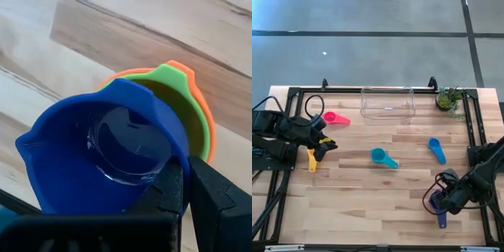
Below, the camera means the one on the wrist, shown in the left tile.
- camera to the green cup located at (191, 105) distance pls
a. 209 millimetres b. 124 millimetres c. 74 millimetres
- b
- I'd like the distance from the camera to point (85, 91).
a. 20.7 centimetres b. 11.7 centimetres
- a
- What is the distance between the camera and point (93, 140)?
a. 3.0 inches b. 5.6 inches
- b
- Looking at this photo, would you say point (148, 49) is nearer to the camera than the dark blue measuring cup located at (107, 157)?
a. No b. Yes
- a
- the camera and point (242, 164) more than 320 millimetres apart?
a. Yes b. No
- b
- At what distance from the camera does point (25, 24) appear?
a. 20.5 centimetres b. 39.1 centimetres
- a
